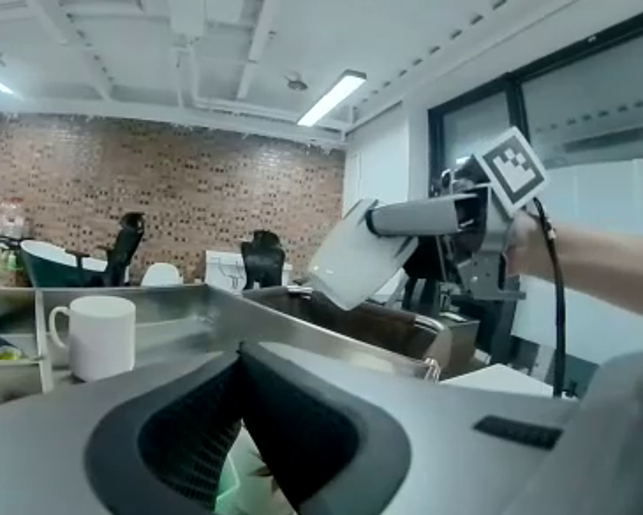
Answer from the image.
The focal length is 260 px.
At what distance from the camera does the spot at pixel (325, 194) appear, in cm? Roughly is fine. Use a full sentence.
In camera coordinates, the spot at pixel (325, 194) has a depth of 374 cm.
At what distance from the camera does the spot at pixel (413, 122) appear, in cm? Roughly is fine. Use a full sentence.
In camera coordinates, the spot at pixel (413, 122) has a depth of 266 cm.
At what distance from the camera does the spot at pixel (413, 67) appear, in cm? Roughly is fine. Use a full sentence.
In camera coordinates, the spot at pixel (413, 67) has a depth of 234 cm.
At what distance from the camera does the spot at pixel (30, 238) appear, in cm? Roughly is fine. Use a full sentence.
In camera coordinates, the spot at pixel (30, 238) has a depth of 206 cm.
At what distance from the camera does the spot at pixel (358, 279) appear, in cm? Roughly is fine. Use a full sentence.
In camera coordinates, the spot at pixel (358, 279) has a depth of 25 cm.
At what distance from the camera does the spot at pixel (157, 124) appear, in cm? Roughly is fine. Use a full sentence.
In camera coordinates, the spot at pixel (157, 124) has a depth of 262 cm.
